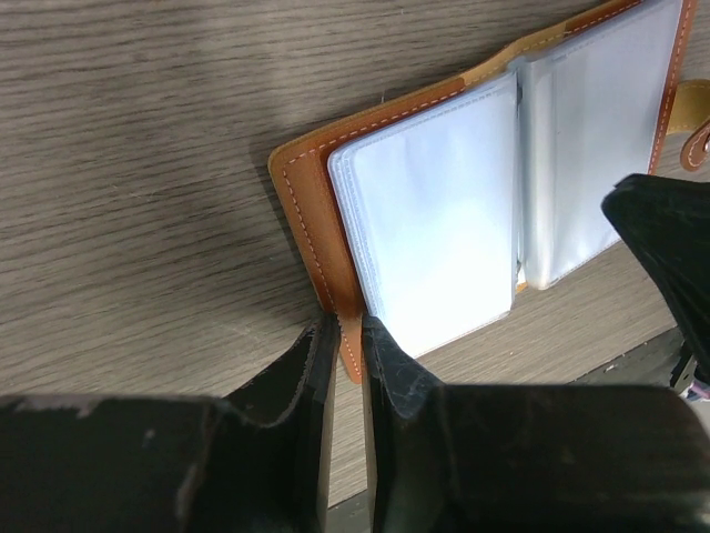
Which sits further from the lens, pixel column 472, row 394 or pixel column 513, row 203?
pixel column 513, row 203

Which sits further from the lens, pixel column 640, row 168 or pixel column 269, row 63?
pixel column 640, row 168

Which sits further from the lens, pixel column 665, row 323 or pixel column 546, row 380?
pixel column 665, row 323

Camera distance of pixel column 662, row 197, in m? Just the number.
0.106

How far from pixel column 662, row 197 is pixel column 513, row 203, in m? Just the number.
0.048

